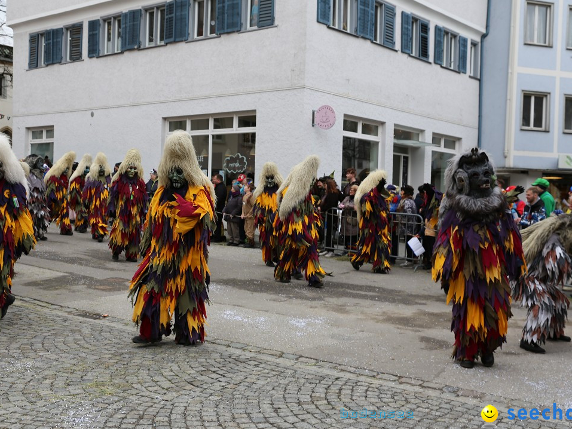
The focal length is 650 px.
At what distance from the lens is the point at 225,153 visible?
18.6m

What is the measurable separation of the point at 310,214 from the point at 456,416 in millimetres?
6217

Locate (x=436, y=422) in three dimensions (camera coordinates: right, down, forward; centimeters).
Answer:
(104, 143, 446)

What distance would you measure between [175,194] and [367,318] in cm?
309

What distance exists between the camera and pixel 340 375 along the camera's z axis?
220 inches

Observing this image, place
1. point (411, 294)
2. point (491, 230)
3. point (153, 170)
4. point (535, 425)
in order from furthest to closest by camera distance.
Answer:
point (153, 170)
point (411, 294)
point (491, 230)
point (535, 425)

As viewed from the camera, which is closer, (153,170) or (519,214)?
(519,214)

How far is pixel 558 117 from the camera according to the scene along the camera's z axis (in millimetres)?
23614

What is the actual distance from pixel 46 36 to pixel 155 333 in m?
19.8

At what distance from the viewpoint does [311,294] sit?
960 cm

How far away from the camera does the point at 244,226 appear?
15809mm

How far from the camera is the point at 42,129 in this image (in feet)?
78.6

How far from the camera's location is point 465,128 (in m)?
22.5

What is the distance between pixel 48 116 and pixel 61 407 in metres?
20.5

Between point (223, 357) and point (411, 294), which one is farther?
point (411, 294)

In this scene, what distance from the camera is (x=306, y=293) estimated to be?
32.0 ft

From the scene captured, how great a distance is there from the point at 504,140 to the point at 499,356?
18.1 m

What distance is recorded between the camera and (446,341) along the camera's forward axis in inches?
273

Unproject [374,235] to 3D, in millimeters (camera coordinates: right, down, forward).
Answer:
(1666, 400, 12184)

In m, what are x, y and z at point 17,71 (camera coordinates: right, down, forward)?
(-10.14, -5.40, 24.63)

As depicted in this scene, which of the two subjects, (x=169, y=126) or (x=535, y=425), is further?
(x=169, y=126)

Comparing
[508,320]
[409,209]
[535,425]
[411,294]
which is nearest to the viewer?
[535,425]

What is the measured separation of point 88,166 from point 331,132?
20.6 ft
